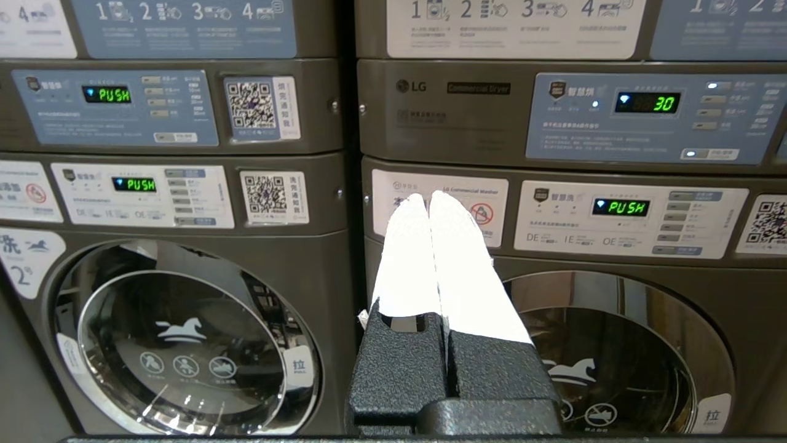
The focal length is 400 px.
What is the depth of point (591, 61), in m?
0.465
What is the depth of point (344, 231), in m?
0.669
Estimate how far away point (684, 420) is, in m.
0.691
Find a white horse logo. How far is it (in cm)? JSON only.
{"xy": [179, 333], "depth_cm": 77.0}
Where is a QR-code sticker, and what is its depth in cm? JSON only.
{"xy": [274, 189], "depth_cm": 61.9}
